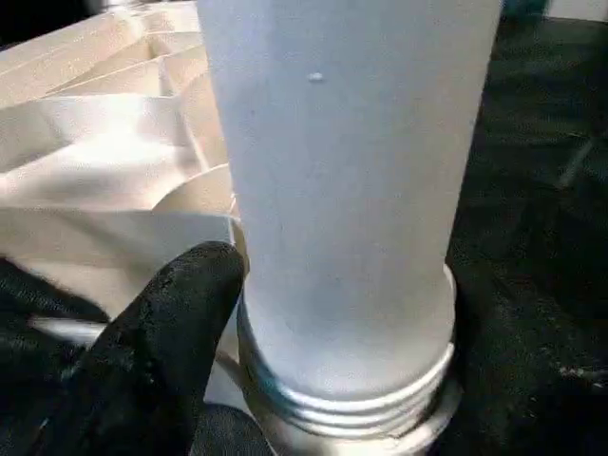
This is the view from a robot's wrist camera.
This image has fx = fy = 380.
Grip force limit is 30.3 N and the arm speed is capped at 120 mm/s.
Operator: Could you check if the surface at column 324, row 423 is closer to the camera than 7.3 inches? (yes/no)
Robot: yes
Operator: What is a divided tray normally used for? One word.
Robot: Sorting
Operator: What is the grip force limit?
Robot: The grip force limit is 30.3 N.
Operator: Could you estimate how far the surface at column 399, row 370 is from the camera in inches? Tell me briefly.
Robot: Roughly 2.8 inches from the viewpoint.
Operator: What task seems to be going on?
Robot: A pale cylindrical part seems to be being handled next to a cream-coloured tray with compartments.
Operator: Depth ordering question: the surface at column 364, row 25 in front of the surface at column 358, row 436 relative to the camera? (yes/no)
Robot: yes
Operator: So is the spot at column 351, row 409 further from the camera than 5 inches, would you say? (yes/no)
Robot: no
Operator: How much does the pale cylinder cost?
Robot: Can't tell from the photo.
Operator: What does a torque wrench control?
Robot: How tightly a fastener is turned.
